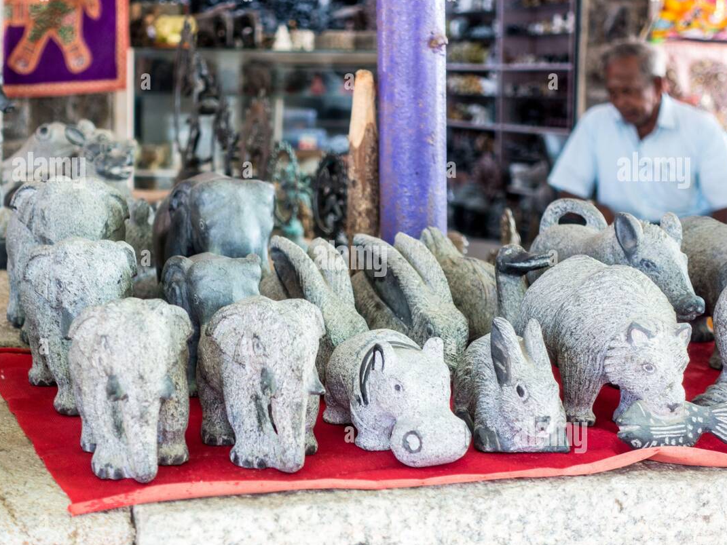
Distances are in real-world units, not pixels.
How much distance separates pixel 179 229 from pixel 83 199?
26cm

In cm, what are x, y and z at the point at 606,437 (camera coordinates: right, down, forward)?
(48, 32, 190)

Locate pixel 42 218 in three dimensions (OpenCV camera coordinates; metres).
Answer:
(-0.72, -0.12, 2.16)

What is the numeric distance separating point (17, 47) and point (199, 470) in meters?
4.59

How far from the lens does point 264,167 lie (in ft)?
14.7

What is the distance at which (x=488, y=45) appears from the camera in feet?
28.6

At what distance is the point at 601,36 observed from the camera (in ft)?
19.5

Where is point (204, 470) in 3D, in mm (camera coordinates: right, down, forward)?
(-279, 348, 1693)

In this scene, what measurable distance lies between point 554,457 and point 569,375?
0.67 ft

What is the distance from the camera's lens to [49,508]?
1569 millimetres

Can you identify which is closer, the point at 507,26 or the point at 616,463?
the point at 616,463

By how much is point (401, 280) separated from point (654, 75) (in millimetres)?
2516

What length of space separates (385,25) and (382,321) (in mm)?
981

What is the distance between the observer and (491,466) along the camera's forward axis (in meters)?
1.75

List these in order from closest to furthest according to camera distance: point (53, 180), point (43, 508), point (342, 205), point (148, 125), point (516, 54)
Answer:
point (43, 508) < point (53, 180) < point (342, 205) < point (148, 125) < point (516, 54)

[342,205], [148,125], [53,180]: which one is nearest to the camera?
[53,180]

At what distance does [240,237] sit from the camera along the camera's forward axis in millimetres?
2246

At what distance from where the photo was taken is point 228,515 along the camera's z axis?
1.57 meters

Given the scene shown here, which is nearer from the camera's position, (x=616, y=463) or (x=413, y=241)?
(x=616, y=463)

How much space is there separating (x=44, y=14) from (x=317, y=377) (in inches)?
183

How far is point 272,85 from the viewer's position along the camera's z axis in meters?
5.70

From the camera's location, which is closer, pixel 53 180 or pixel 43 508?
pixel 43 508

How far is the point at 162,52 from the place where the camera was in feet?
18.4
